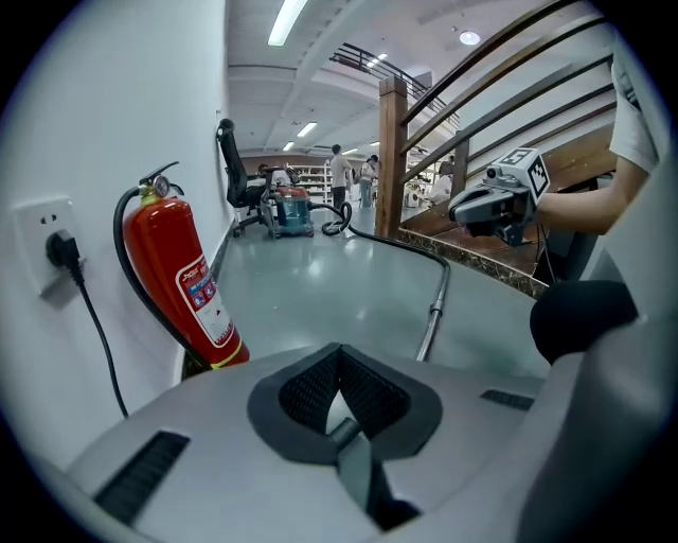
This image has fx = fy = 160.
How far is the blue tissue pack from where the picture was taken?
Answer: I can't spot any blue tissue pack.
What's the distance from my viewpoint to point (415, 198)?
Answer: About 12.3 ft.
